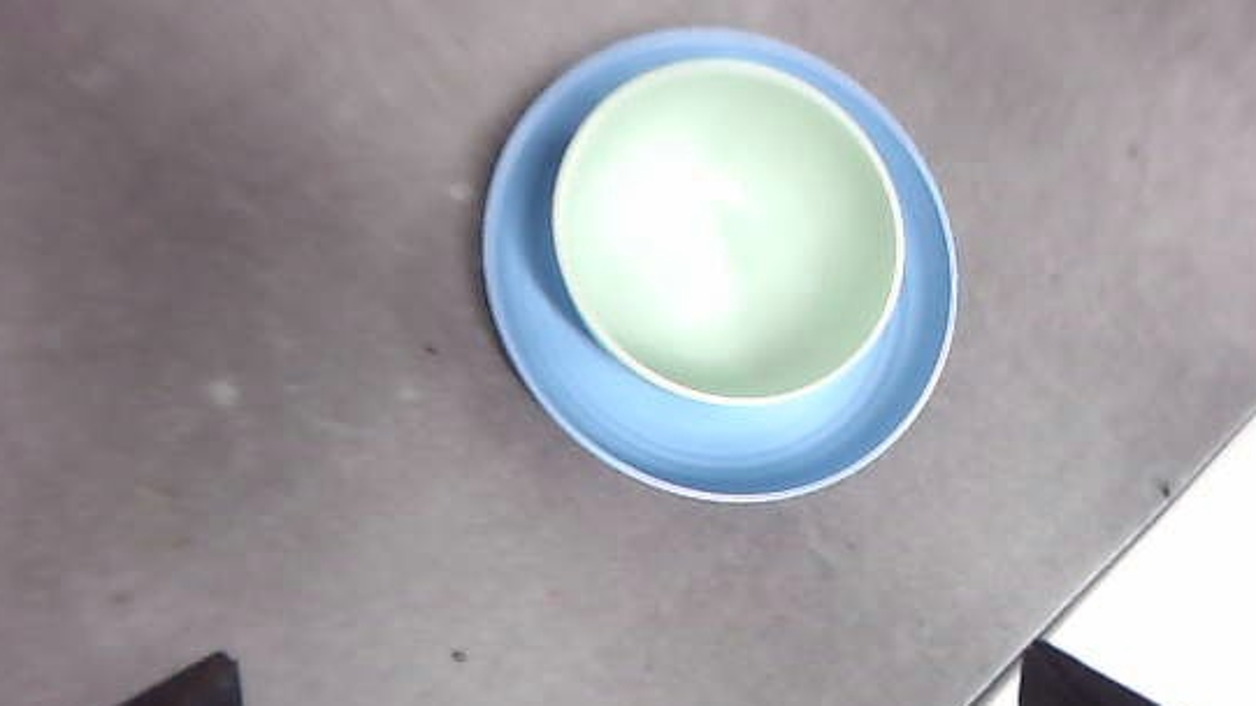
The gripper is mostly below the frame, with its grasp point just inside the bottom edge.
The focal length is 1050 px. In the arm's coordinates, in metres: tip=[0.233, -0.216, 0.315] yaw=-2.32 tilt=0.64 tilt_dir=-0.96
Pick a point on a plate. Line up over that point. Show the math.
Plate: at (693, 447)
Where the gripper would land: (521, 702)
Error right in the picture ≈ 0.068 m
Error up in the picture ≈ 0.100 m
Picture right, in the arm's axes = (cos(yaw), sin(yaw)) = (cos(-2.32), sin(-2.32)) = (-0.681, -0.732)
Picture up, in the arm's axes = (-sin(yaw), cos(yaw)) = (0.732, -0.681)
Move = error right * picture right + error up * picture up = 0.068 * (-0.681, -0.732) + 0.100 * (0.732, -0.681) = (0.027, -0.118) m
Target = tip + move = (0.233, -0.216) + (0.027, -0.118) = (0.260, -0.334) m
Length of the move = sqrt(0.027^2 + (-0.118)^2) = 0.121 m
Already lined up (within 0.02 m)? 0.121 >= 0.02, so no
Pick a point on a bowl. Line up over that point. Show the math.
Bowl: at (723, 207)
Where the gripper would land: (521, 702)
Error right in the picture ≈ 0.082 m
Error up in the picture ≈ 0.206 m
Picture right, in the arm's axes = (cos(yaw), sin(yaw)) = (cos(-2.32), sin(-2.32)) = (-0.681, -0.732)
Picture up, in the arm's axes = (-sin(yaw), cos(yaw)) = (0.732, -0.681)
Move = error right * picture right + error up * picture up = 0.082 * (-0.681, -0.732) + 0.206 * (0.732, -0.681) = (0.095, -0.200) m
Target = tip + move = (0.233, -0.216) + (0.095, -0.200) = (0.328, -0.416) m
Length of the move = sqrt(0.095^2 + (-0.200)^2) = 0.221 m
Already lined up (within 0.02 m)? 0.221 >= 0.02, so no
